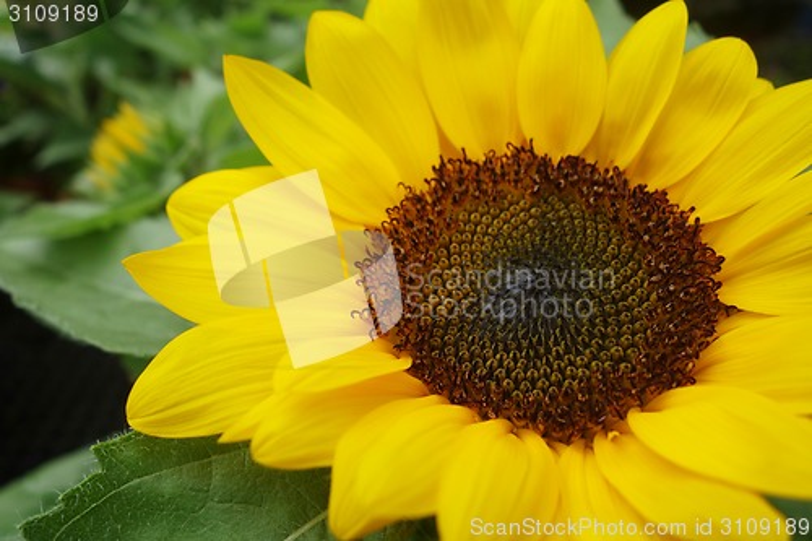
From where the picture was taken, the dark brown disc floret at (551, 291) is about 33.7 centimeters away.
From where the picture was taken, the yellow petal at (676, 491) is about 27.9 centimeters away.
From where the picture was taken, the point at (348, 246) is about 33.6 centimeters away.
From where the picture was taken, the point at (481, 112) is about 34.4 centimeters away.
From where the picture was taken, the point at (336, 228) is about 33.6 centimeters away.
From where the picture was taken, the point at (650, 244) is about 34.5 centimeters away.
